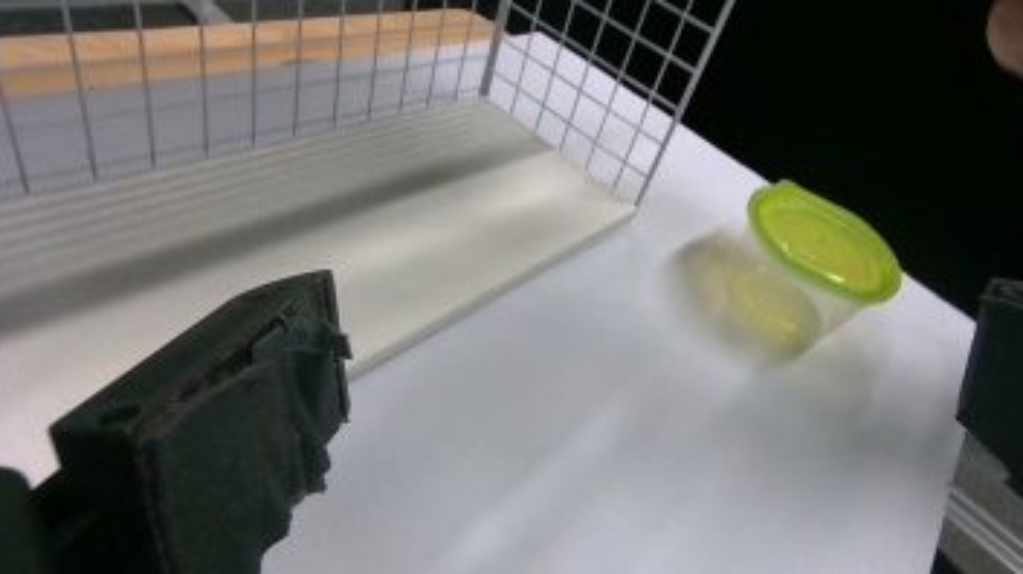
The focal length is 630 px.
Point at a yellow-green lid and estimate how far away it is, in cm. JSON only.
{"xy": [818, 239], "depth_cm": 39.5}
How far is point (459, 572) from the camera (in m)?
0.231
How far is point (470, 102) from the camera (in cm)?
46.0
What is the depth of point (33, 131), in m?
0.311
